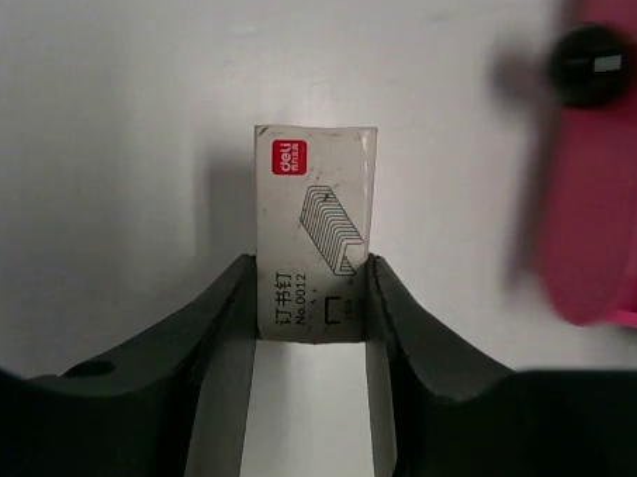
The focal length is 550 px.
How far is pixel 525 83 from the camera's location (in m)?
0.221

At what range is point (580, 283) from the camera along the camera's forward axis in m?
0.188

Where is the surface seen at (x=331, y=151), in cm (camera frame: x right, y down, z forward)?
(0.3, -2.1, 13.4)

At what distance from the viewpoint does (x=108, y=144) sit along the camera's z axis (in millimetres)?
184

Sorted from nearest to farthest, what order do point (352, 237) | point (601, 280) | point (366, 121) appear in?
1. point (352, 237)
2. point (601, 280)
3. point (366, 121)

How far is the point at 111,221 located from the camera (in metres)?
0.186

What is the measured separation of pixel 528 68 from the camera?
22.1 cm

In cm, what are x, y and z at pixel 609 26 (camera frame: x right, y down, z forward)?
(9.9, -7.2, 17.9)

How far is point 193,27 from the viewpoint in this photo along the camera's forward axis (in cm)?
18.8

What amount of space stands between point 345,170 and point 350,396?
0.356 feet

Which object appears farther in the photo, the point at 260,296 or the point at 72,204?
the point at 72,204

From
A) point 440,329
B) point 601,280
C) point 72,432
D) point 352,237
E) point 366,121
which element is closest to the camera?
point 72,432

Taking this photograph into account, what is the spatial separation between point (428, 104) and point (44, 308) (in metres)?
0.154

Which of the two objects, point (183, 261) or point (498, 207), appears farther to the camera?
point (498, 207)

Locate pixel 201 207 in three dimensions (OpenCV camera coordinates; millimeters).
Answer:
(-40, -11, 193)

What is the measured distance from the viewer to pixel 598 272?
18.1 centimetres

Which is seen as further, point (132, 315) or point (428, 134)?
point (428, 134)

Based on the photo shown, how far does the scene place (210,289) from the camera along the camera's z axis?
119 mm

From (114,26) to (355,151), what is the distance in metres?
0.103

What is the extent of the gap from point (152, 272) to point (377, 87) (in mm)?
106

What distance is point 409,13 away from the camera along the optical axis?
8.13 inches

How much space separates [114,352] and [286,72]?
13.7cm

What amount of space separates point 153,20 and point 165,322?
0.416ft
